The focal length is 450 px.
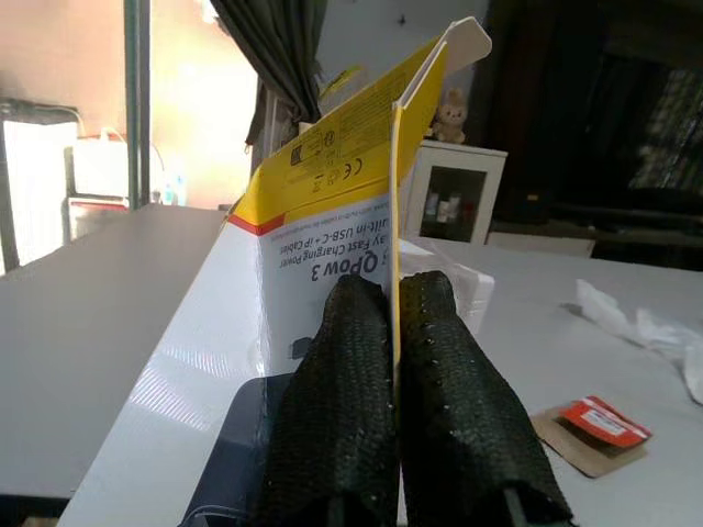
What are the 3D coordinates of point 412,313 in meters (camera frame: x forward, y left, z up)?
(0.077, -0.011, -0.010)

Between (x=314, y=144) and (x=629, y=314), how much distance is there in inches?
26.96

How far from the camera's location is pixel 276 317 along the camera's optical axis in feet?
0.462

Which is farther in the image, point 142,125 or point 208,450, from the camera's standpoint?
point 142,125

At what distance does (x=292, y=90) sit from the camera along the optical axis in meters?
1.407

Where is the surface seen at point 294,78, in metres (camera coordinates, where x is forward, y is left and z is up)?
(1.401, 0.175, 0.566)

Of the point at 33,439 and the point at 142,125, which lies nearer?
the point at 33,439

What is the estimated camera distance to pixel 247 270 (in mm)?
154

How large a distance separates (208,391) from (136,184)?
64.10 inches

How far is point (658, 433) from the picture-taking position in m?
0.392

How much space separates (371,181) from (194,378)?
0.074m

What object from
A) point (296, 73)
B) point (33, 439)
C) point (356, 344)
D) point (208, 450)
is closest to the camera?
point (356, 344)

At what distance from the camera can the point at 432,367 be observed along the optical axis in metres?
0.064

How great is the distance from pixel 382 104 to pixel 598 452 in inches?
13.80

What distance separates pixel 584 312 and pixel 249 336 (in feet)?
1.954

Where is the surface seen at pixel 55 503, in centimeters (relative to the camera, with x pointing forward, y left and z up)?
(25.4, 16.9, -14.1)

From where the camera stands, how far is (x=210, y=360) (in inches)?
4.99

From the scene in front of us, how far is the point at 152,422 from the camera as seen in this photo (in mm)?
106

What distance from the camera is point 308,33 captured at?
1.354m

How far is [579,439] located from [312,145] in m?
0.344

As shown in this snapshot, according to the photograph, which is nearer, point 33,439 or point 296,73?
point 33,439

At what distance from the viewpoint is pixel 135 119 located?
57.12 inches

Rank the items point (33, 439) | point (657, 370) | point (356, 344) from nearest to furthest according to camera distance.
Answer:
point (356, 344), point (33, 439), point (657, 370)
